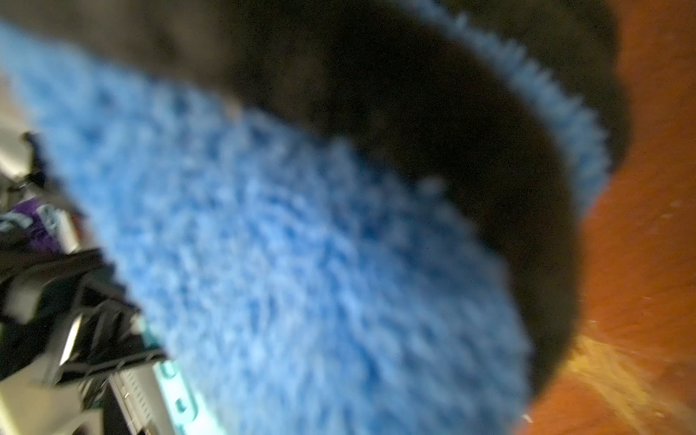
Along the camera's viewing axis, pixel (320,334) is 56 mm out.
Looking through the camera, pixel (573,392) is about 181 mm away.
Of the two, pixel (603,402) and pixel (324,372), the one nearest the camera is pixel (324,372).
distance from pixel (544,420) to pixel (603,402) is roughly 41 mm
Relative to the camera, pixel (621,405) sits at a depth of 170 mm.
